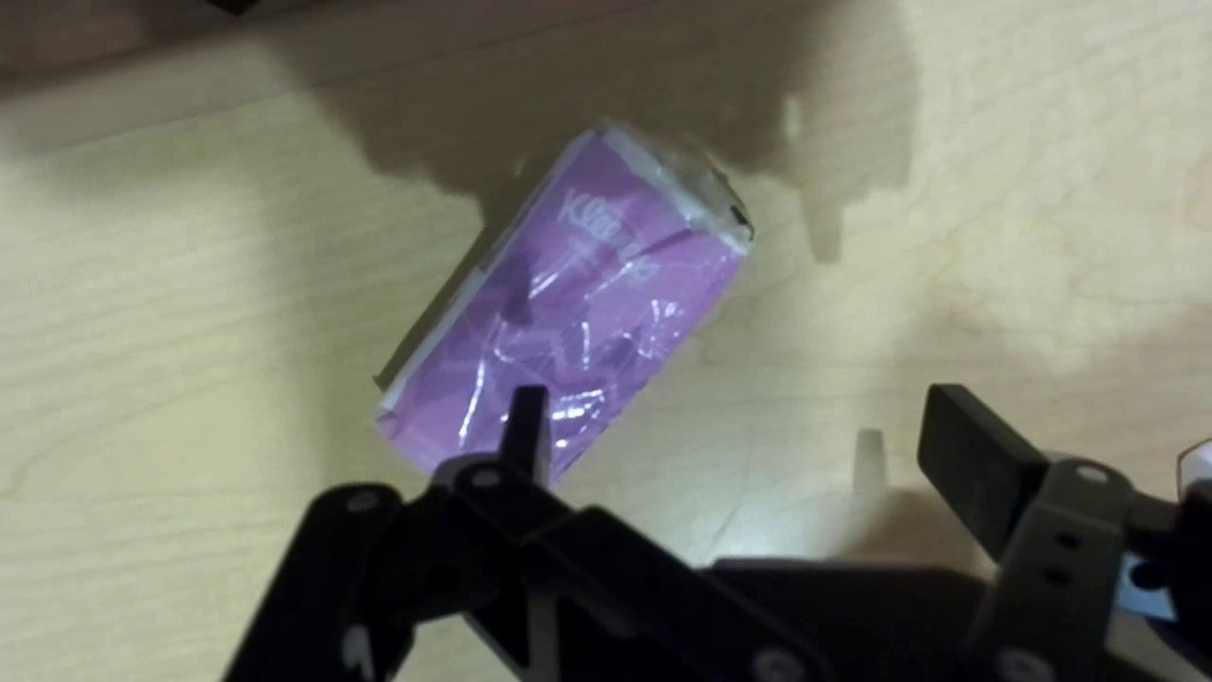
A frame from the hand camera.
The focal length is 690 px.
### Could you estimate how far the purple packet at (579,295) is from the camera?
approx. 19.1 cm

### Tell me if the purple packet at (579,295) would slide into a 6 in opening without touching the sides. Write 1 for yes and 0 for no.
1

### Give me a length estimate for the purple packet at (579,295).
approx. 12.3 cm

